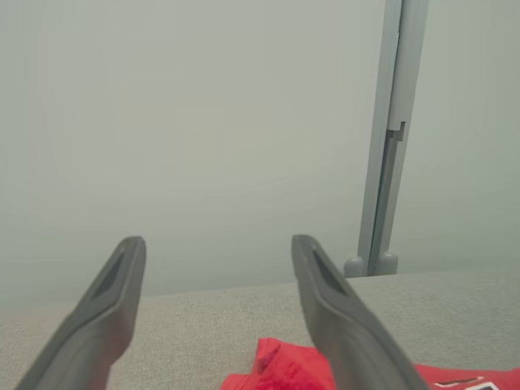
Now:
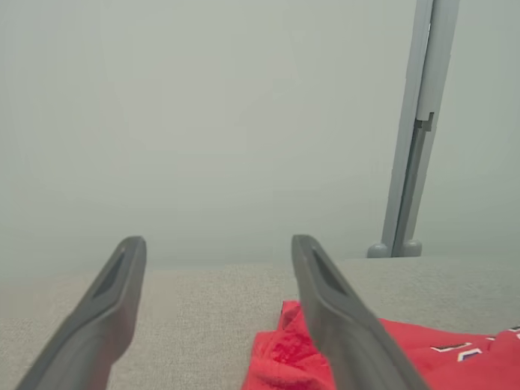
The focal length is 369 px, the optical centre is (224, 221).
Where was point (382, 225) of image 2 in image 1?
[358, 240]
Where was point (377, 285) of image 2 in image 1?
hidden
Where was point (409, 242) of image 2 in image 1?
[385, 254]
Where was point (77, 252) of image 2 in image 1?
[33, 279]
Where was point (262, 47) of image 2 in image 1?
[227, 56]
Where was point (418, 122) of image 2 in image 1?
[390, 132]
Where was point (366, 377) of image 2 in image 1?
on the gripper
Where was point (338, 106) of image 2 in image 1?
[308, 117]
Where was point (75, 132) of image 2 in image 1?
[26, 148]
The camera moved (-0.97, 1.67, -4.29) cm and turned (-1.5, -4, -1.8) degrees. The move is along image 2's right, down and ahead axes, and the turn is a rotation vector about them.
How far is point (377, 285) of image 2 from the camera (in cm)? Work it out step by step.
Match in image 1: hidden, so can't triangulate
Depth ≈ 40.3 cm
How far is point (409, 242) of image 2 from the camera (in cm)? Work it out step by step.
Match in image 1: (385, 254)
Lens distortion: small
Without the rotation = (385, 254) rotated by (1.5, 4, 1.8) degrees = (415, 251)
Shift in y = 251 - 242 = 9 px, too small to triangulate
Depth ≈ 78.6 cm
